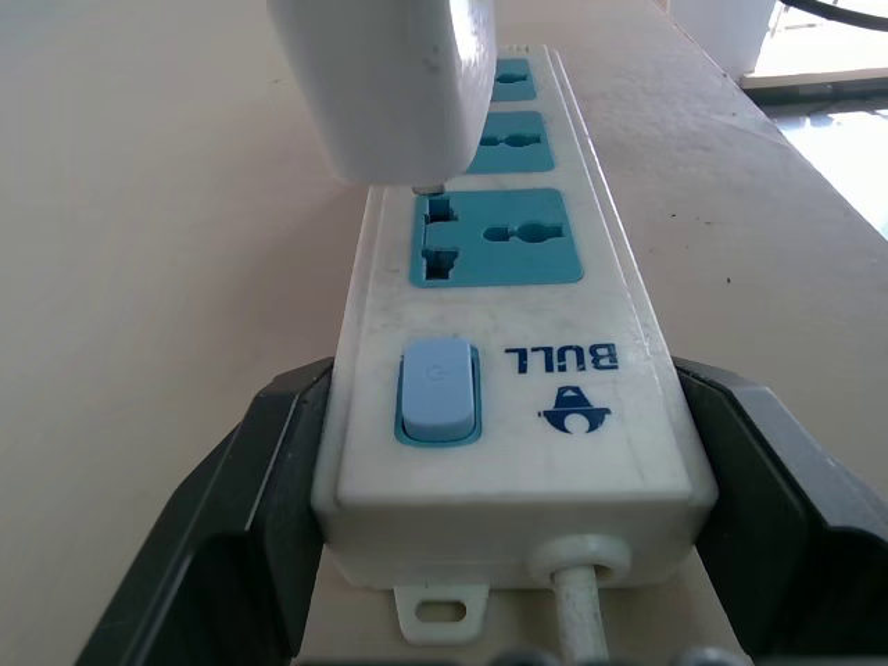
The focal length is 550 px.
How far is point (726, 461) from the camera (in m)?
0.08
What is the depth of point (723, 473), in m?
0.08
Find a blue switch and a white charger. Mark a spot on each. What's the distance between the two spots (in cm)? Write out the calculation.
Blue switch: pixel (437, 389), depth ≈ 8.4 cm
White charger: pixel (389, 82), depth ≈ 7.0 cm
Gap across the image ≈ 4.1 cm
Depth gap = 8.4 − 7.0 = 1.4 cm
Straight-line distance = √(gap across the image² + depth gap²) = √(4.1² + 1.4²) = 4.3 cm
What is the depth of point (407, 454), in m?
0.08
